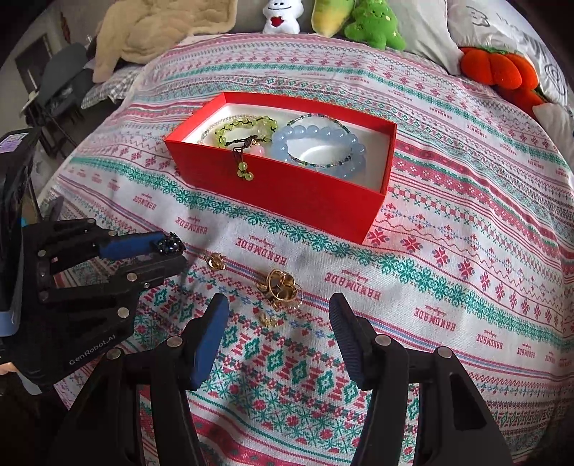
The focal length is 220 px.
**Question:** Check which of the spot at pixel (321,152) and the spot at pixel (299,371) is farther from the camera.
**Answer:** spot at pixel (321,152)

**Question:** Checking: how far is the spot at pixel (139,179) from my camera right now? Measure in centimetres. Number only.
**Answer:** 20.8

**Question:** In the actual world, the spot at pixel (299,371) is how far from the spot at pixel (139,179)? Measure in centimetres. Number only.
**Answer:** 24.6

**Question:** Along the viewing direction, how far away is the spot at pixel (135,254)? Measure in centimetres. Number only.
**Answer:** 14.8

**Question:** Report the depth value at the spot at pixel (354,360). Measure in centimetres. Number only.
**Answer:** 7.4

